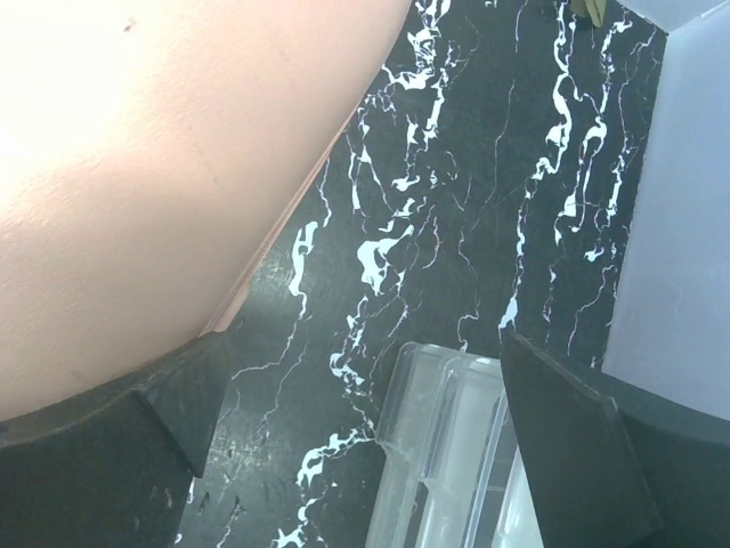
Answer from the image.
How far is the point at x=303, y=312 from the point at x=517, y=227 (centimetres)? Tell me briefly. Straight line: 19.0 cm.
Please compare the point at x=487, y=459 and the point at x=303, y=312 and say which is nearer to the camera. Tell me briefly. the point at x=487, y=459
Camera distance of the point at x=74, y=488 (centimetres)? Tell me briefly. It's 7.3 cm away.
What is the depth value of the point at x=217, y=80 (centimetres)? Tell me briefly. Depth: 10.6 cm.
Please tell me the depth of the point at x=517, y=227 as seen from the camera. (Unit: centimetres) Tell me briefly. Somewhere near 40.4 cm.
